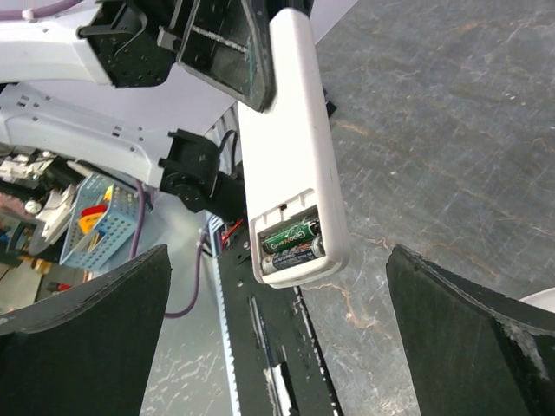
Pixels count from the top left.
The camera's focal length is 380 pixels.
How far into the scene is the spot at (x=459, y=273), counting from the camera?
=> 12.3 inches
Between the spot at (x=551, y=215) and the spot at (x=6, y=20), what's the distance?
=> 19.7 inches
For the log: distance between the spot at (x=515, y=107) and the spot at (x=459, y=273)?
=> 6.6 inches
How far does the spot at (x=515, y=107) lie from the point of view of this shot?
=> 13.6 inches
i need the depth for the spot at (x=527, y=74)
=> 13.9 inches
How much farther off is the spot at (x=6, y=20) than the spot at (x=527, y=192)?
=> 1.8 inches
Tell me the distance from the camera to the spot at (x=551, y=215).
=> 11.2 inches
How far off is the spot at (x=457, y=195) from whoever took this picture?
=> 13.6 inches
